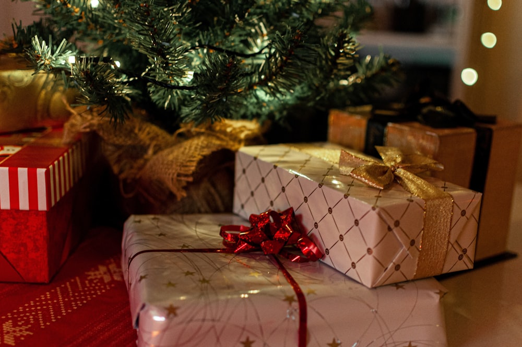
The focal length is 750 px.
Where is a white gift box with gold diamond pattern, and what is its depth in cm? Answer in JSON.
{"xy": [352, 214], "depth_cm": 72.4}
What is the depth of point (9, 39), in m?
0.844
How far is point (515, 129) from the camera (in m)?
0.913
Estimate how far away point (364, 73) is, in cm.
99.7
